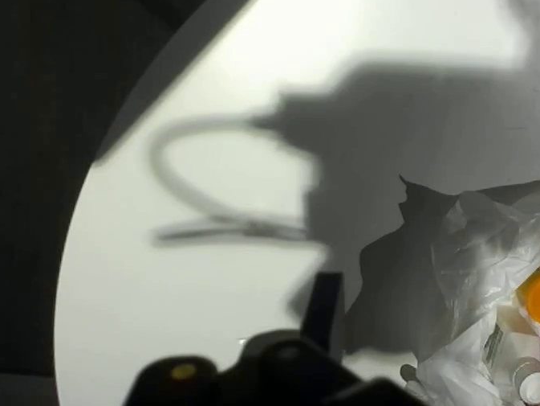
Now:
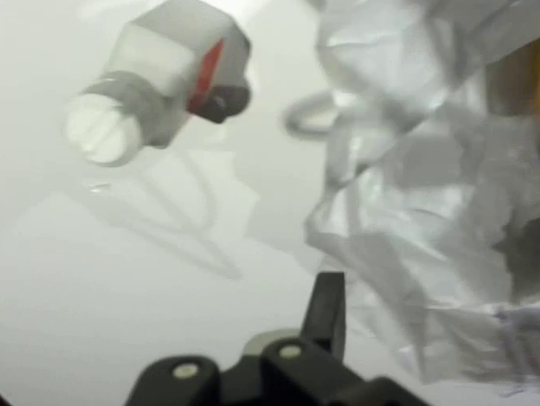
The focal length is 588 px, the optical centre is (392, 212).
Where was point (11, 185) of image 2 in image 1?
[177, 338]
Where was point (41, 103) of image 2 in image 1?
[223, 286]
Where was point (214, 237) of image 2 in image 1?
hidden
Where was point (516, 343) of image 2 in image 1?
out of view
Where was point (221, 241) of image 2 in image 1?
hidden
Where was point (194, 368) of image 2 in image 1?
on the gripper
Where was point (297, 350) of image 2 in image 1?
on the gripper
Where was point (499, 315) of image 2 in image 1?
out of view
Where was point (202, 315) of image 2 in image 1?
out of view
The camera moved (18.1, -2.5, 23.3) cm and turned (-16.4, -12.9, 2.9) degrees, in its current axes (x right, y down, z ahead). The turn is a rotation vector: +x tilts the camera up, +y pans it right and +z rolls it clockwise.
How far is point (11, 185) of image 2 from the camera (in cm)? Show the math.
Match in image 1: (177, 338)
Lens distortion: small
With the camera's turn undone = (177, 338) rotated by (16.4, 12.9, -2.9) degrees = (323, 172)
Shift in x = 323 - 11 = 312 px
Pixels from centre = 323 - 392 = -69 px
Depth = (focal length × move right - pixels from centre × move ahead) / shift = (588 × 18.1 - (-69) × 23.3) / 312 = (10642.8 - (-1607.7)) / 312 = 12250.5 / 312 = 39.3 cm
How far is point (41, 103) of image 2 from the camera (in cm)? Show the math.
Match in image 1: (223, 286)
Lens distortion: small
With the camera's turn undone = (223, 286) rotated by (16.4, 12.9, -2.9) degrees = (360, 121)
Shift in x = 360 - 41 = 319 px
Pixels from centre = 360 - 392 = -32 px
Depth = (focal length × move right - pixels from centre × move ahead) / shift = (588 × 18.1 - (-32) × 23.3) / 319 = (10642.8 - (-745.6)) / 319 = 11388.4 / 319 = 35.7 cm
